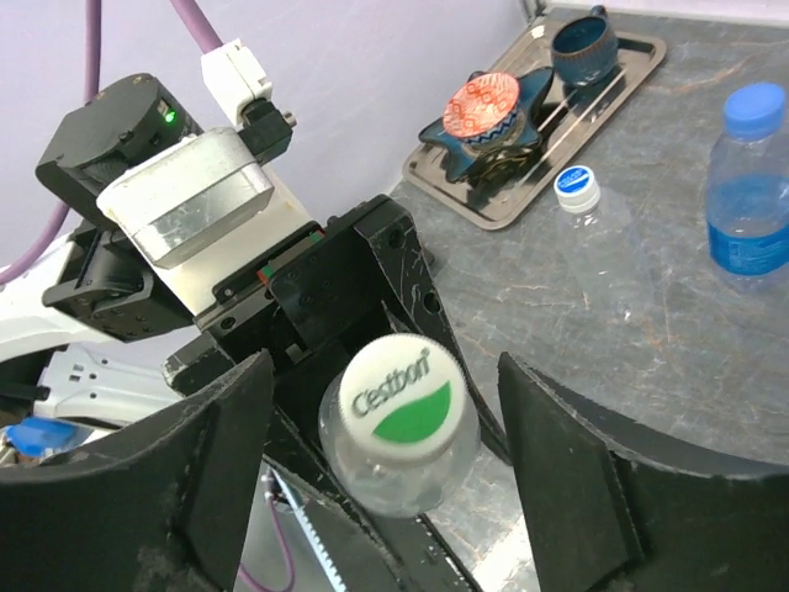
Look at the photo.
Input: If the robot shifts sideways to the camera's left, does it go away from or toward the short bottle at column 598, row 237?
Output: away from
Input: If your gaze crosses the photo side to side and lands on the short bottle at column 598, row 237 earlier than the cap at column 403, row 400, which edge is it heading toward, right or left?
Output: left
